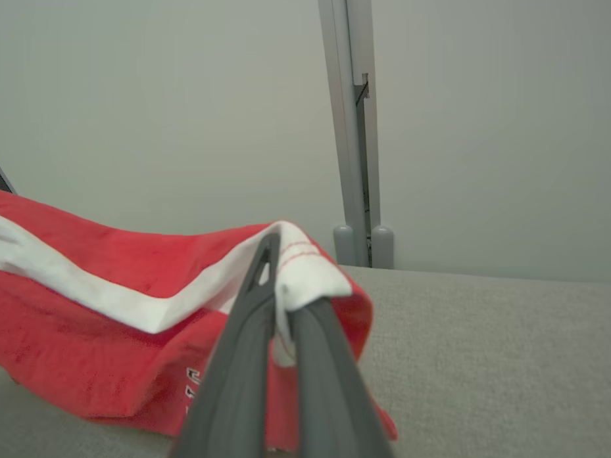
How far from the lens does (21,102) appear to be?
67.6cm

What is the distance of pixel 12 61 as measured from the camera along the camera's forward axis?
0.617m

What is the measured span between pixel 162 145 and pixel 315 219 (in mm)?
341

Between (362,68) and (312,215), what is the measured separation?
0.868ft

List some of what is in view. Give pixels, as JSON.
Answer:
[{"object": "garment", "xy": [65, 307]}]

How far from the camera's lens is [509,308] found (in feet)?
0.862

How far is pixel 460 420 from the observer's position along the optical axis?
0.188 meters

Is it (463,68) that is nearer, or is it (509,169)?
(463,68)

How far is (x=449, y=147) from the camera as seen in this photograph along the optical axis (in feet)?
1.550

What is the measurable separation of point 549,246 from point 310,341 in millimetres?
580

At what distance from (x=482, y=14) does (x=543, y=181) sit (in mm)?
238

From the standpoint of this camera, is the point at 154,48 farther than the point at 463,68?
Yes

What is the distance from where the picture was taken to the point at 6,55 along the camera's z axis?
2.012 feet

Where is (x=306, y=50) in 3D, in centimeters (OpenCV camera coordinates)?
(0.0, -25.7, 45.8)

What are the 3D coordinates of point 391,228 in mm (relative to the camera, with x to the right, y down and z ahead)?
(150, -2, 579)

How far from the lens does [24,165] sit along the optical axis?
0.799 m

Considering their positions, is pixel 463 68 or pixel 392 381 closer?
pixel 392 381

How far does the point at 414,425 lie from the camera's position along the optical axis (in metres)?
0.189
